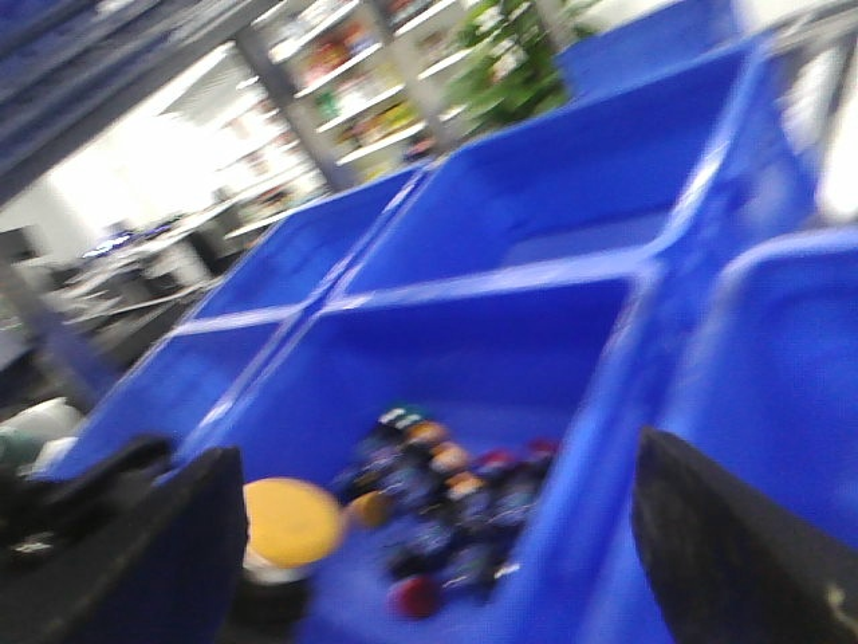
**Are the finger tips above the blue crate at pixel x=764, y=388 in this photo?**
No

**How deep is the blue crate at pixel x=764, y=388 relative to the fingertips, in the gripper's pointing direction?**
23.0 centimeters

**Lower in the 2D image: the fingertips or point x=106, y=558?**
Point x=106, y=558

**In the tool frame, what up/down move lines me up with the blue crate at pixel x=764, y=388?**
Down by 9.9 centimeters

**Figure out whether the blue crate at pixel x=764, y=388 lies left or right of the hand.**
Right

